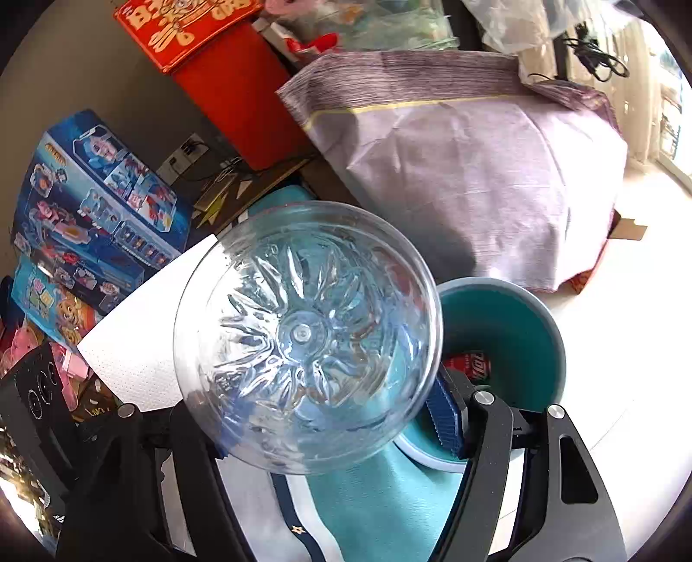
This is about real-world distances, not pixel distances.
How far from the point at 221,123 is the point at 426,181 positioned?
0.450m

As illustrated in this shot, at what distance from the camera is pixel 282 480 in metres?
0.226

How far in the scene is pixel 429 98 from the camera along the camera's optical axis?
0.425 metres

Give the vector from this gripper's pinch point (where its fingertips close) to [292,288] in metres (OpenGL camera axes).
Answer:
(-0.018, 0.033, 0.040)

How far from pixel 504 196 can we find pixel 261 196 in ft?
1.549

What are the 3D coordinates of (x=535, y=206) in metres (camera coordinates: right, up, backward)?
(0.251, 0.093, -0.270)

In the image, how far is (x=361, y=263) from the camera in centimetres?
9.1

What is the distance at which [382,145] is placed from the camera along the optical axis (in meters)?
0.447

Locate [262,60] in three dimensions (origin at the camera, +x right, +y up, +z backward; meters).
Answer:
(-0.170, 0.463, -0.402)

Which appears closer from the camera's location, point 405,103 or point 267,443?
point 267,443

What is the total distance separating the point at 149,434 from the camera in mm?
58

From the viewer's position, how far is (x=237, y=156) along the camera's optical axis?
31.51 inches

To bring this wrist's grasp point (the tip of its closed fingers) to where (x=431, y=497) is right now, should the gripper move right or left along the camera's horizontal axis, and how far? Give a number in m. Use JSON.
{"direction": "right", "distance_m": 0.089}

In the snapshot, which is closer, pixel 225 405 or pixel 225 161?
pixel 225 405

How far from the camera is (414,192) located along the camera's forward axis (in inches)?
14.87

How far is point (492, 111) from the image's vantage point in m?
0.341

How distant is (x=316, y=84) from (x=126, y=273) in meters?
0.645

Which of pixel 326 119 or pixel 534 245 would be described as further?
pixel 326 119

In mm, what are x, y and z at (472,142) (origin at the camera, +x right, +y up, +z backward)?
(199, 207, -332)

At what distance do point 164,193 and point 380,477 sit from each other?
80.8cm

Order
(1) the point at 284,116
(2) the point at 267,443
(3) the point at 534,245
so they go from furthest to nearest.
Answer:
(1) the point at 284,116 → (3) the point at 534,245 → (2) the point at 267,443

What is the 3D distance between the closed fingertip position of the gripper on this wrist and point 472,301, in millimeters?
256

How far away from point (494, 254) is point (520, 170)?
0.134 m

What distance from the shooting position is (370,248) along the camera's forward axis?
0.303ft

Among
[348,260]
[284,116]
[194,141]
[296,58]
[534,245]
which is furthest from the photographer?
[194,141]

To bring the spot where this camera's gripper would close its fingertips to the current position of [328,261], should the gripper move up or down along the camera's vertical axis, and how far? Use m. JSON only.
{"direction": "up", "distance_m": 0.042}

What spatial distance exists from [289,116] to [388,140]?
248 millimetres
